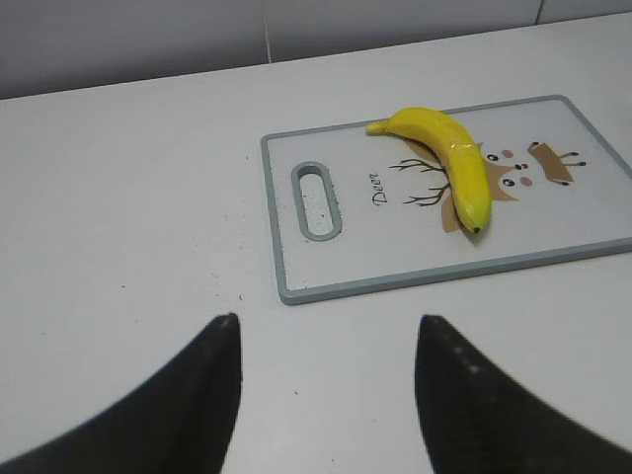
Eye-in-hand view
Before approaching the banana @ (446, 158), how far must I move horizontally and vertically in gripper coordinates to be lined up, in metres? Right by 0.125 metres and down by 0.039 metres
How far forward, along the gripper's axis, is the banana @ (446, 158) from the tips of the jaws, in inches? 15.2 inches
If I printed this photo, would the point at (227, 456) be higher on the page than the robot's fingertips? No
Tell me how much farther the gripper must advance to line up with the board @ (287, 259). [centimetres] 30.7 centimetres
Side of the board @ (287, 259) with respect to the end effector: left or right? Left
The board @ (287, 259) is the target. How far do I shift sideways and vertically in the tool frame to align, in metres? Left by 0.033 metres and down by 0.116 metres
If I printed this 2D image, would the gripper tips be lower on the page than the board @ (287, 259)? Yes
